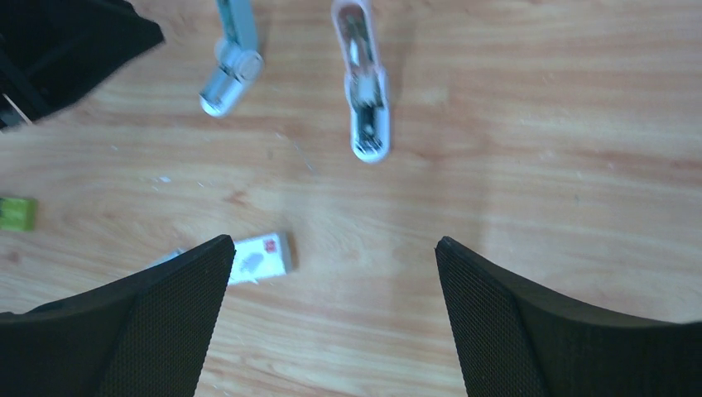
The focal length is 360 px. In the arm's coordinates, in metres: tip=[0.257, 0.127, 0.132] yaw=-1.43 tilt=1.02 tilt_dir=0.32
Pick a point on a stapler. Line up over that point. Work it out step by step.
Stapler: pixel (235, 74)
Where the gripper would land: (385, 242)
Gap right in the image ≈ -0.116 m
Gap up in the image ≈ 0.135 m
Image right, in the arm's axes = (cos(yaw), sin(yaw)) = (cos(-1.43), sin(-1.43)) = (0.140, -0.990)
Image up, in the arm's axes = (-sin(yaw), cos(yaw)) = (0.990, 0.140)
Move = gap right × image right + gap up × image up = -0.116 × (0.140, -0.990) + 0.135 × (0.990, 0.140) = (0.117, 0.134) m
Target = tip + move = (0.257, 0.127) + (0.117, 0.134) = (0.374, 0.261) m
Distance to move = √(0.117² + 0.134²) = 0.178 m
Lined up before the move (within 0.02 m)? 0.178 ≥ 0.02, so no
